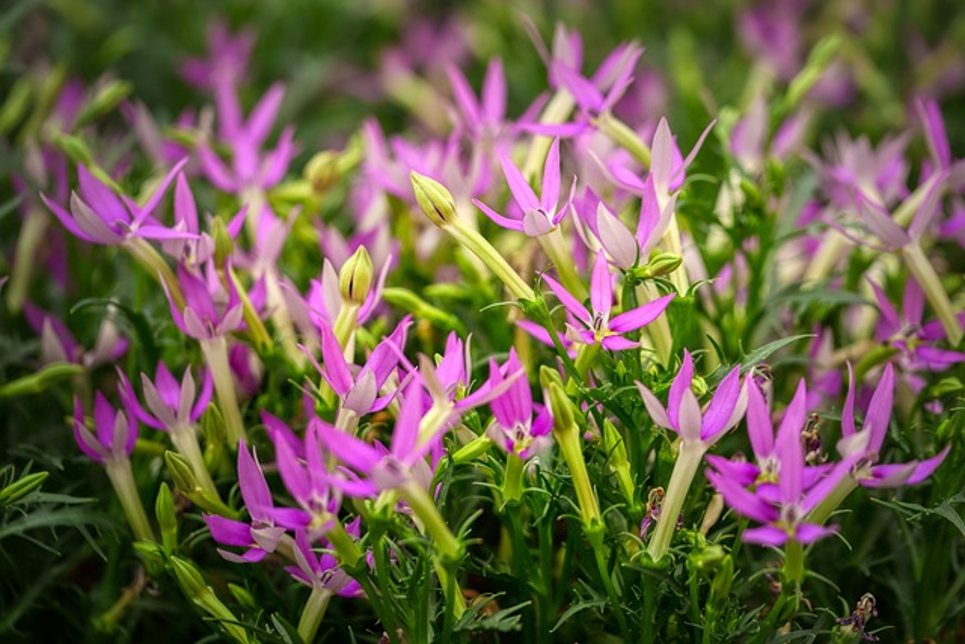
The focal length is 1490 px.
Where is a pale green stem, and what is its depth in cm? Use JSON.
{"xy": [439, 542], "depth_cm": 32.3}
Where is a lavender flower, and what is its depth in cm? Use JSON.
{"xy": [602, 311], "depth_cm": 34.7}
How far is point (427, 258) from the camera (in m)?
0.473
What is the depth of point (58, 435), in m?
0.441
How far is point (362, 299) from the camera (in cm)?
36.1
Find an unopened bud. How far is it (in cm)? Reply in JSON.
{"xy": [166, 518], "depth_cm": 36.5}
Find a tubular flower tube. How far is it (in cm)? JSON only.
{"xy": [691, 438], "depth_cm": 32.9}
